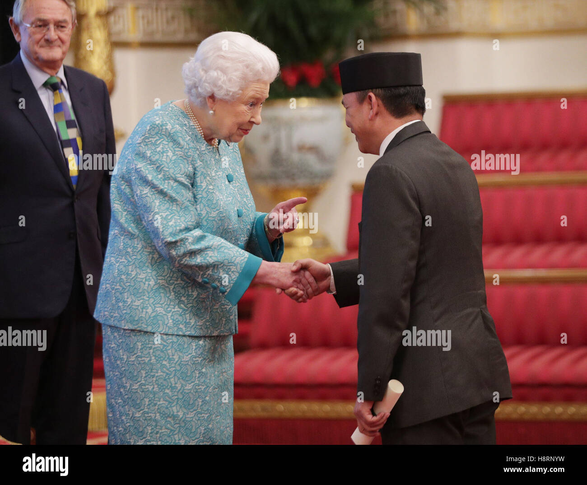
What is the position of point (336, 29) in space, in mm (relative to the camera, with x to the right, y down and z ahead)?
(334, -1669, 12281)

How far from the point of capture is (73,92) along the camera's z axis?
6.04 m

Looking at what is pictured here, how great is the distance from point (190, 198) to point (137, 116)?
9.07 m

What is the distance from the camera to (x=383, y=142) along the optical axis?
421cm

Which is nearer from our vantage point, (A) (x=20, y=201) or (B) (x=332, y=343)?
(A) (x=20, y=201)

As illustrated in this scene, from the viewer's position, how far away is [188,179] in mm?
4207

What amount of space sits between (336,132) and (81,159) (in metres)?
6.68

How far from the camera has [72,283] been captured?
5.77 meters

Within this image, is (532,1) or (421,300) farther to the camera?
(532,1)

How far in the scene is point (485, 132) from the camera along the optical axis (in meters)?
10.9

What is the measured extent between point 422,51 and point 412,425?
372 inches

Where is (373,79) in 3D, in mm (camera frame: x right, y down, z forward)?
(212, -432, 4152)

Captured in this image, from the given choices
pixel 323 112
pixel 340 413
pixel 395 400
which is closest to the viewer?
pixel 395 400

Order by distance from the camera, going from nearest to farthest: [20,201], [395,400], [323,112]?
[395,400]
[20,201]
[323,112]

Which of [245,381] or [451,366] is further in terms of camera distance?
[245,381]

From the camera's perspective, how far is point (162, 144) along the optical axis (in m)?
4.16

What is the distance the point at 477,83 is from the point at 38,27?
779 cm

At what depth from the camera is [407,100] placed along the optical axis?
4187 millimetres

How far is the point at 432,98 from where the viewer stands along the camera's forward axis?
1309cm

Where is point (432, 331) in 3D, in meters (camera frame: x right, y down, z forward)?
(0.35, 0.22, 3.92)

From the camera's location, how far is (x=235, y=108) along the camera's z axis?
14.2 ft

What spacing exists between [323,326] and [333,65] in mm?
4868

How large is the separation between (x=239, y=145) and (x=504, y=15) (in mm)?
2453
